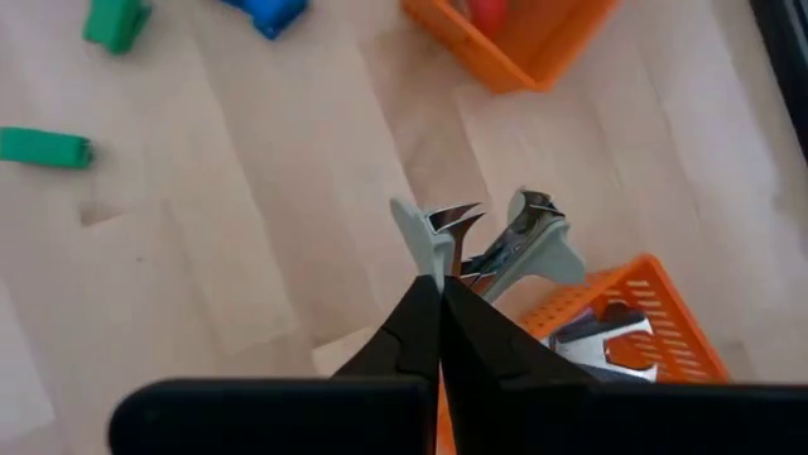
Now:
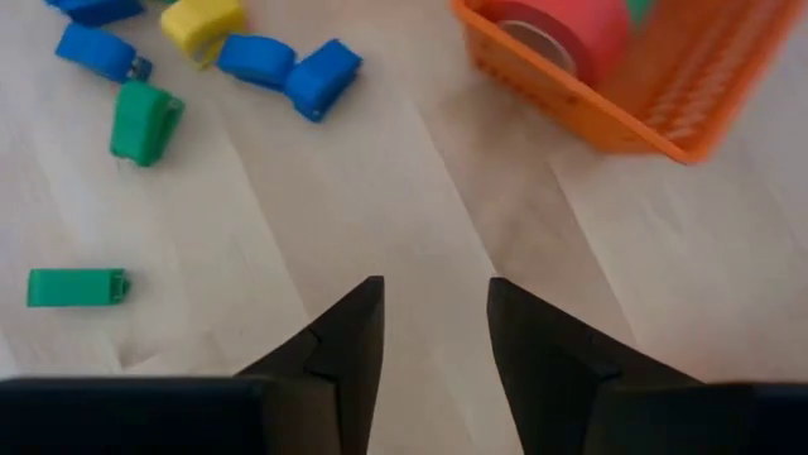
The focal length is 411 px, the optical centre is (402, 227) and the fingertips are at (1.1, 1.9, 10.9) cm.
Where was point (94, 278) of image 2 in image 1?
[62, 142]
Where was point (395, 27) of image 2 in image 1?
out of view
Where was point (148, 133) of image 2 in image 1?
[121, 24]
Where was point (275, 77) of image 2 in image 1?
out of view
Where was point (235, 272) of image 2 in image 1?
[190, 155]
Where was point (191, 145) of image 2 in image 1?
[158, 44]
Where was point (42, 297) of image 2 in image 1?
[10, 152]
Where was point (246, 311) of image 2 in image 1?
[198, 187]
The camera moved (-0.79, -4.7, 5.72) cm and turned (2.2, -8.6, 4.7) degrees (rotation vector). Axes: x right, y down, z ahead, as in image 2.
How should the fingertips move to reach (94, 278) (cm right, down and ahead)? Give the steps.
Match in image 1: (62, 142)
Lens distortion: small
Corrected for the turn = (62, 142) rotated by (-2.2, 8.6, -4.7) degrees = (152, 189)
Shift in y = 189 - 278 = -89 px
Pixels from centre = 189 - 227 = -38 px
Depth = (focal length · move down - pixels from centre · move ahead) / shift = (411 · (-4.7) - (-38) · 5.72) / (-89) = (-1931.7 - (-217.36)) / (-89) = -1714.34 / (-89) = 19.3 cm
Right of the camera ≈ -14.7 cm
Down from the camera ≈ 2.4 cm
From the fingertips = (right, down, depth) - fingertips = (-14.7, 2.4, 19.3) - (1.1, 1.9, 10.9) = (-15.8, 0.5, 8.4) cm
Would the fingertips close on that exact spot? no
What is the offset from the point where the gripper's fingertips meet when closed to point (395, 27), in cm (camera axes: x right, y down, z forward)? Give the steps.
Match in image 1: out of view, so can't triangulate
Depth by eye ≈ 21.1 cm
Right of the camera = (x - centre x) · depth / focal length = (395 - 402) · 21.1 / 411 = -0.4 cm
Down from the camera = (y - centre y) · depth / focal length = (27 - 227) · 21.1 / 411 = -10.3 cm
From the fingertips = (right, down, depth) - fingertips = (-0.4, -10.3, 21.1) - (1.1, 1.9, 10.9) = (-1.5, -12.2, 10.2) cm
Would the fingertips close on that exact spot? no
